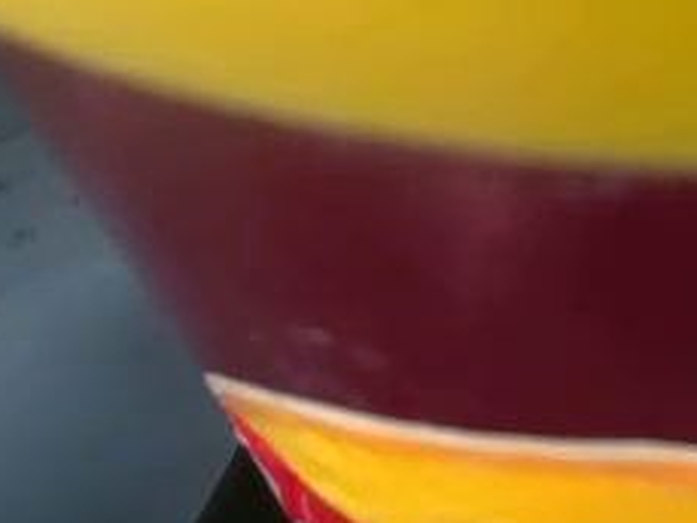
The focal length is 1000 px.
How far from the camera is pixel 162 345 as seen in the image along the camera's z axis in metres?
0.362

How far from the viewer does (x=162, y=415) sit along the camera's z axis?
34.1 centimetres

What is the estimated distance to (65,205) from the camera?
15.31 inches

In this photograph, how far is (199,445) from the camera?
1.085ft

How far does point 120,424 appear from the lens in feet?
1.112

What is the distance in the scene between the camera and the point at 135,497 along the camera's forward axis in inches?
12.57
